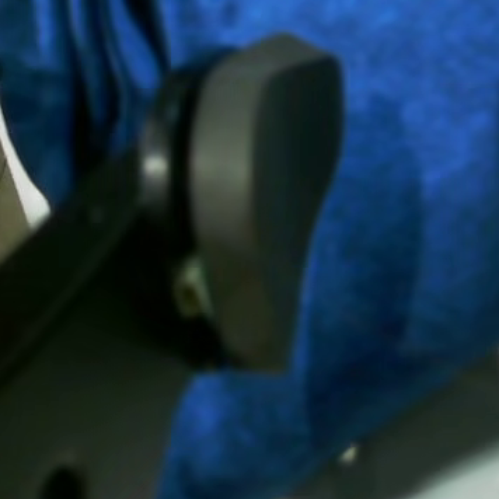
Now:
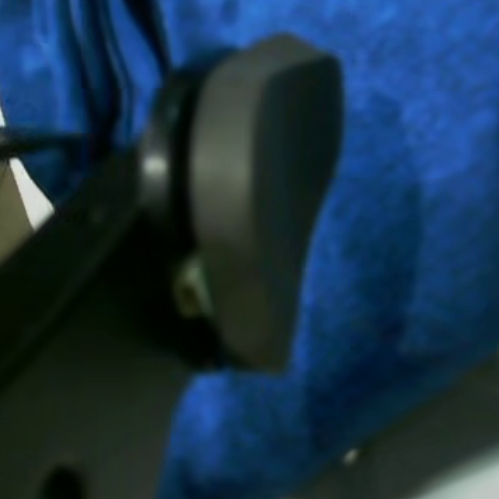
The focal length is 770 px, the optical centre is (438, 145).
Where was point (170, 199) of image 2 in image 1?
on the gripper
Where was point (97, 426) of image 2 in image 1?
on the gripper
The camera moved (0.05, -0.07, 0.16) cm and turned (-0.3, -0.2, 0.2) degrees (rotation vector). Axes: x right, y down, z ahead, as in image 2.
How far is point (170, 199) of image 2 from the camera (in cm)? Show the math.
Same point in image 1: it moves with the camera, so can't triangulate
Estimated depth ≈ 8.1 cm
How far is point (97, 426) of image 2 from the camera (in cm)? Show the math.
Same point in image 1: it moves with the camera, so can't triangulate
Estimated depth ≈ 7.2 cm
